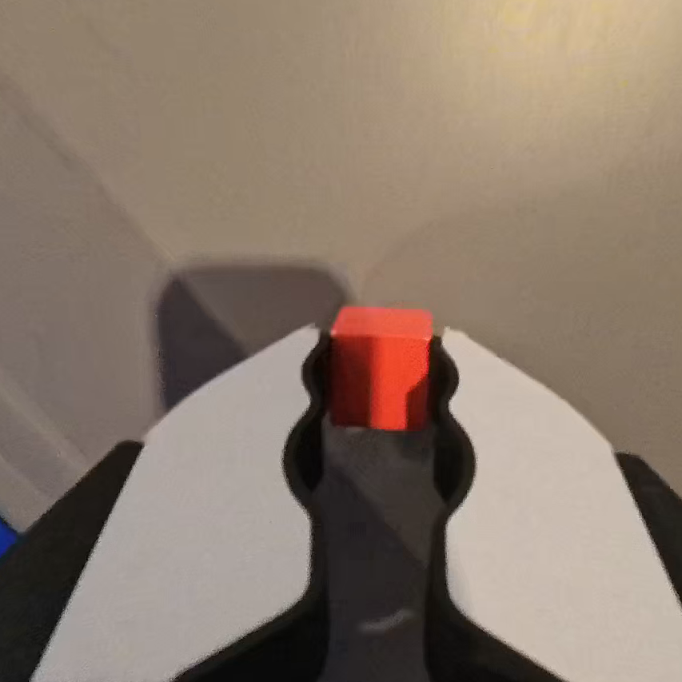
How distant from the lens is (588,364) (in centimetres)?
15.8

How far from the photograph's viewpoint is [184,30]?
15.0 cm

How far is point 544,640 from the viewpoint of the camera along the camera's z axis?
0.064m

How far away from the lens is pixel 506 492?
8.4 centimetres
